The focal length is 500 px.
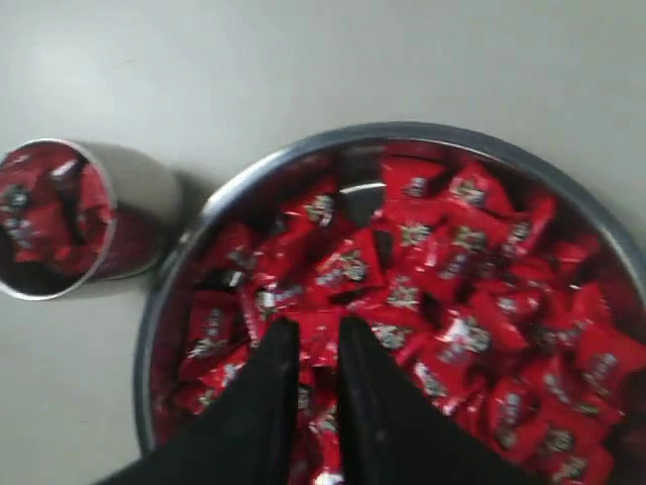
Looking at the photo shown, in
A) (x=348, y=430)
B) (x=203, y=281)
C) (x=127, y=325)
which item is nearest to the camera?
(x=348, y=430)

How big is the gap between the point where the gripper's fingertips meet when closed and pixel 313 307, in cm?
12.1

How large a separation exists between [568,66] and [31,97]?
292mm

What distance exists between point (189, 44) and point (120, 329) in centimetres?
16.3

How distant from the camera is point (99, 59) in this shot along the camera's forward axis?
28.5 centimetres

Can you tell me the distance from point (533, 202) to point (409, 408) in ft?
0.522

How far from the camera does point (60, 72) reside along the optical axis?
0.290 metres

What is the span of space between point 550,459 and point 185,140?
23.6cm

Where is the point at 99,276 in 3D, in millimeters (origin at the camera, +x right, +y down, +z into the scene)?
(-91, 23, 204)

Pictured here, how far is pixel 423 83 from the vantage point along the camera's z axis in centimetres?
24.9

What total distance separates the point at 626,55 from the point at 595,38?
16mm

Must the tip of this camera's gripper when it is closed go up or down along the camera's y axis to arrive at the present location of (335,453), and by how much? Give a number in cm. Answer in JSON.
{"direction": "down", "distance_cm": 7.5}

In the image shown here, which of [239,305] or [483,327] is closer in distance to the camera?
[483,327]

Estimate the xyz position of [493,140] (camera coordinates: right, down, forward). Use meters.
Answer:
(0.071, -0.033, 0.207)

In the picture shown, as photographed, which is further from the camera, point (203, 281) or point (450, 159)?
point (203, 281)

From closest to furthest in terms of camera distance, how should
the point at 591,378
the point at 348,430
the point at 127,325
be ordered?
the point at 348,430 < the point at 591,378 < the point at 127,325

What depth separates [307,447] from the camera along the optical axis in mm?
245

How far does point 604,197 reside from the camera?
23.2cm

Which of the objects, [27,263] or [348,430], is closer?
[348,430]

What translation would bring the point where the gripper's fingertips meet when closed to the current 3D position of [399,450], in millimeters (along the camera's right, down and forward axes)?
(11, -2, -54)

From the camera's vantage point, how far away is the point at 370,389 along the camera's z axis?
84 millimetres

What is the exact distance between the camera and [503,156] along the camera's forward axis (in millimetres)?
206

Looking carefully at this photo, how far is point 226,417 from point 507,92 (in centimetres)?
21.6

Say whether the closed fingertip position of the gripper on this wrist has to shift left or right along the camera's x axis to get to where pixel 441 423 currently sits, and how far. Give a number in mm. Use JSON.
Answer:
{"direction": "right", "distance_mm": 18}

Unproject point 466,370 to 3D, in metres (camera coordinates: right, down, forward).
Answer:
(0.064, 0.066, 0.221)

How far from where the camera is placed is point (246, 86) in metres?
0.268

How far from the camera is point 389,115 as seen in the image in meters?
0.252
